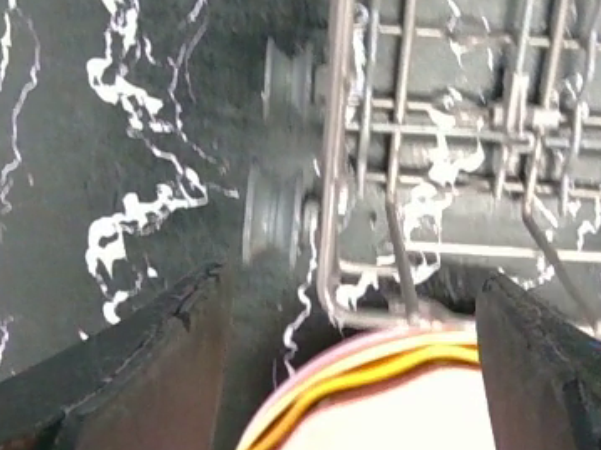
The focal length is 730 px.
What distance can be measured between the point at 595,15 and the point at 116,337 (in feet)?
0.767

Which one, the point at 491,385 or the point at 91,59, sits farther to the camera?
the point at 91,59

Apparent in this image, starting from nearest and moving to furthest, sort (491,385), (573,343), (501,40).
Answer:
(573,343) < (491,385) < (501,40)

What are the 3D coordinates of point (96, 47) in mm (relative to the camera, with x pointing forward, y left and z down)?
(285, 78, -69)

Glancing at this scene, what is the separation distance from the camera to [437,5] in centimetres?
27.0

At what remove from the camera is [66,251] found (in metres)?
0.320

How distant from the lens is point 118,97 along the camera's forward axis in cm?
29.2

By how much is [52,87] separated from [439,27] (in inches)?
6.04

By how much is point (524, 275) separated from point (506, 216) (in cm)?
3.0

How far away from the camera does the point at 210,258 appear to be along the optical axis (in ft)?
1.044

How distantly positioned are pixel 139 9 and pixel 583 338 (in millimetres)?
227

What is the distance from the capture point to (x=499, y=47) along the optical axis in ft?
0.903

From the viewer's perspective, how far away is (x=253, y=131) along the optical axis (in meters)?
0.295

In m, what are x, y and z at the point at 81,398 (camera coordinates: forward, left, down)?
(0.083, 0.024, 0.019)

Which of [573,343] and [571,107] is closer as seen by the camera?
[573,343]

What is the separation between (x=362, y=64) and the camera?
28.1 centimetres

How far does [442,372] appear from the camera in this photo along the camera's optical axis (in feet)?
0.884

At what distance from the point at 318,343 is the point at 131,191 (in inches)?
4.21

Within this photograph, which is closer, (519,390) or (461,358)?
(519,390)

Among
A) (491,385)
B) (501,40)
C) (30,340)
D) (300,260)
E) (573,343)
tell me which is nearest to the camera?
(573,343)

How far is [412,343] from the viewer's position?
282 millimetres

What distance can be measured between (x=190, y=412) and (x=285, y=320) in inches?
8.24

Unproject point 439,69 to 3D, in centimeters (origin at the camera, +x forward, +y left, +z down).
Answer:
(28.0, -5.5, -6.1)
